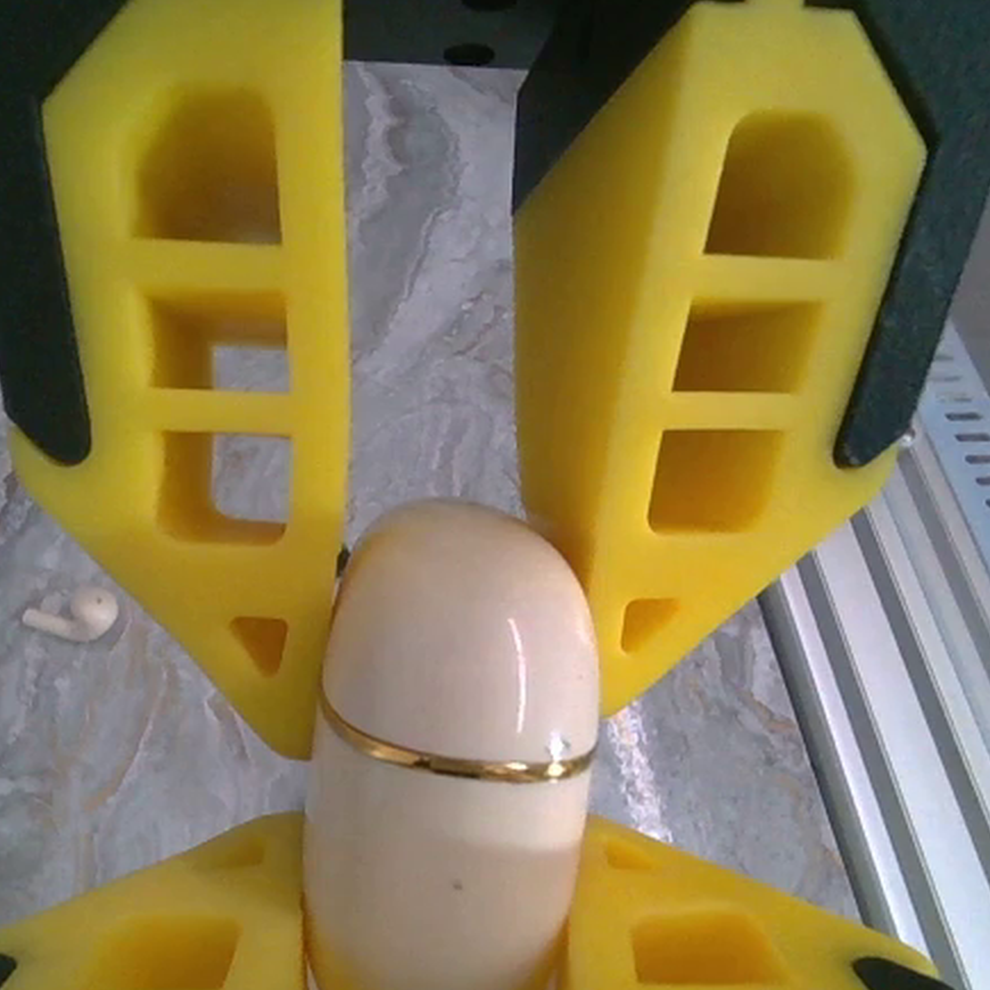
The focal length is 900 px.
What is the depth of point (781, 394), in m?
0.071
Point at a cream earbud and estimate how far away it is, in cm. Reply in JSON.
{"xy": [92, 617], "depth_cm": 29.2}
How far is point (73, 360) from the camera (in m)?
0.063
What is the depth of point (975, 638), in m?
0.338
